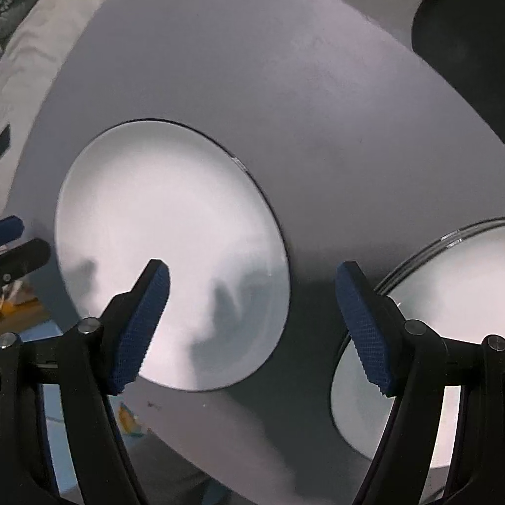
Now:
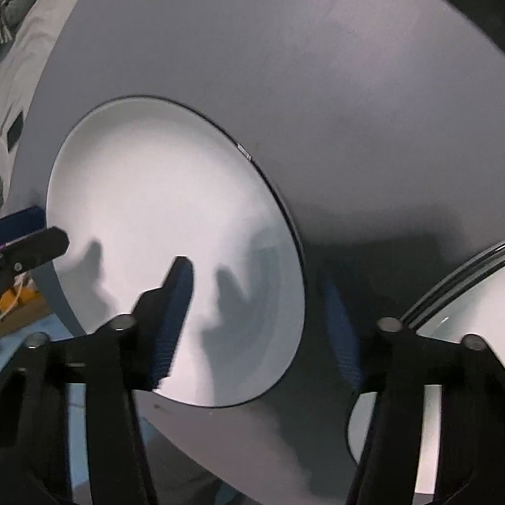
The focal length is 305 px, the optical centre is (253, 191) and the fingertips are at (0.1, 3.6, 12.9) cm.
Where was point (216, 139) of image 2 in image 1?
[214, 153]
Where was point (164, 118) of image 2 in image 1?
[166, 138]
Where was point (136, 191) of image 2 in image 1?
[141, 206]
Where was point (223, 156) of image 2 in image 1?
[220, 168]
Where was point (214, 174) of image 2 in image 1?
[213, 186]
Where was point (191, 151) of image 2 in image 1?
[191, 165]
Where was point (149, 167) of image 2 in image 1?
[154, 183]
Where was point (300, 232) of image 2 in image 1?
[290, 238]
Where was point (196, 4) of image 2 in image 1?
[196, 39]
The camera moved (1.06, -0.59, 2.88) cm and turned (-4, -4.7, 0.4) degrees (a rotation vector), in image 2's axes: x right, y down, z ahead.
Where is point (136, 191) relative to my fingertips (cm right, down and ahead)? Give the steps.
Same point in image 1: (141, 206)
Lens distortion: small
Without the rotation = (141, 206) rotated by (4, 4.7, -0.4) degrees = (169, 185)
Parallax in x = 169 - 136 = 33 px
Pixels from centre = 169 - 253 = -84 px
Depth = (focal length * move right - pixels from centre * move ahead) / parallax = (305 * 1.06 - (-84) * 2.88) / 33 = (323.3 - (-241.92)) / 33 = 565.22 / 33 = 17.1 cm
Right of the camera: about -6.9 cm
Down from the camera: about 0.0 cm
From the fingertips = (right, down, depth) - fingertips = (-6.9, 0.0, 17.1) - (0.1, 3.6, 12.9) = (-7.0, -3.6, 4.2) cm
Between the fingers? no
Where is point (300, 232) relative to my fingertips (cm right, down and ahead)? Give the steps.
Same point in image 1: (290, 238)
Lens distortion: too large to triangulate
Depth: about 13.5 cm
Right of the camera = (x - centre x) * depth / focal length = (300 - 253) * 13.5 / 305 = 2.1 cm
Down from the camera = (y - centre y) * depth / focal length = (232 - 191) * 13.5 / 305 = 1.8 cm
From the fingertips = (right, down, depth) - fingertips = (2.1, 1.8, 13.5) - (0.1, 3.6, 12.9) = (2.0, -1.8, 0.6) cm
Between the fingers? maybe
